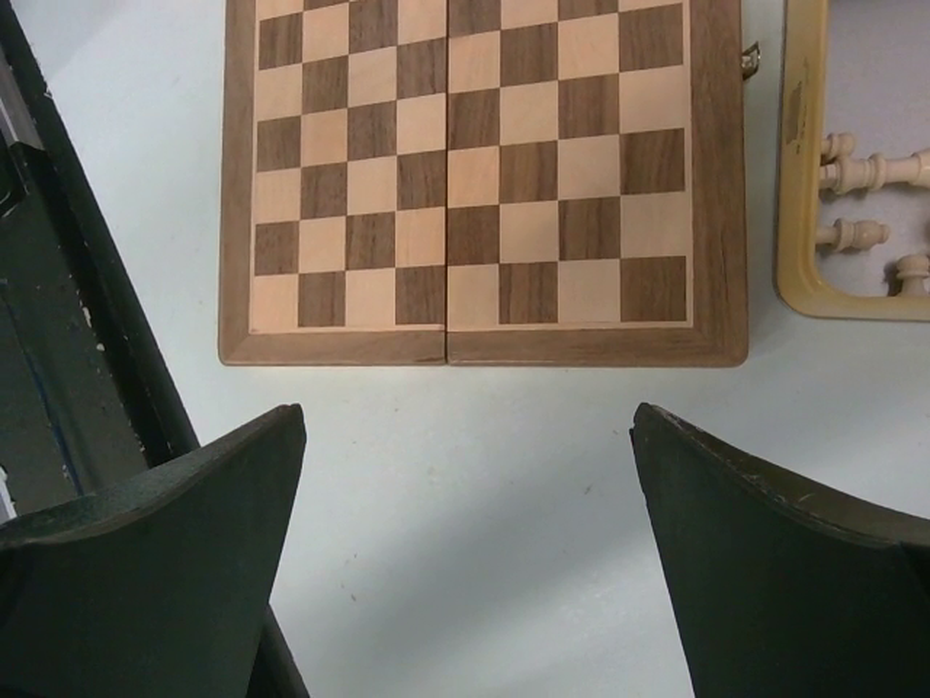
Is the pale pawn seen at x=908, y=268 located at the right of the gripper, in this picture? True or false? true
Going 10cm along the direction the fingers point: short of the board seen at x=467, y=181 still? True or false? true
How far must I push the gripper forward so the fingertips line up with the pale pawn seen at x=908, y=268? 4.0in
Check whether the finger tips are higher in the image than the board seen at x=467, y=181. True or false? false
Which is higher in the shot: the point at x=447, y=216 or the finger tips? the point at x=447, y=216
